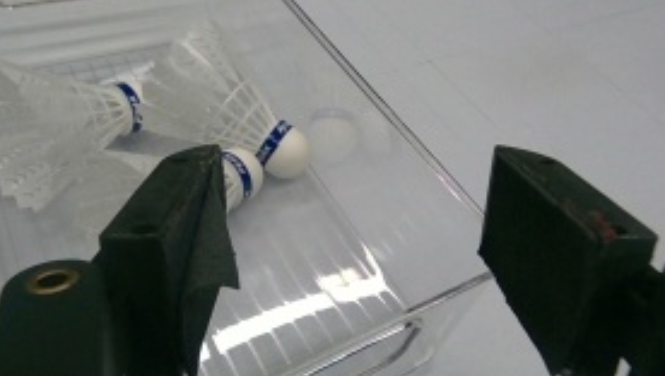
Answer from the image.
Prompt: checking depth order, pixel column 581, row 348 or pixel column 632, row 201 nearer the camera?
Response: Pixel column 581, row 348.

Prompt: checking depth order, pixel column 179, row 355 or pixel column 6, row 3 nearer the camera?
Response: Pixel column 179, row 355.

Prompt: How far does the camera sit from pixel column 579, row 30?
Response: 43.3 cm.

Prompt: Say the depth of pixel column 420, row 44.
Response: 38.1 cm.

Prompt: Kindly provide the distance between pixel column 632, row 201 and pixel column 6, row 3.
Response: 40.7 cm.

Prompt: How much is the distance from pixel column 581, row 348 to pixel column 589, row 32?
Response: 41.6 cm.

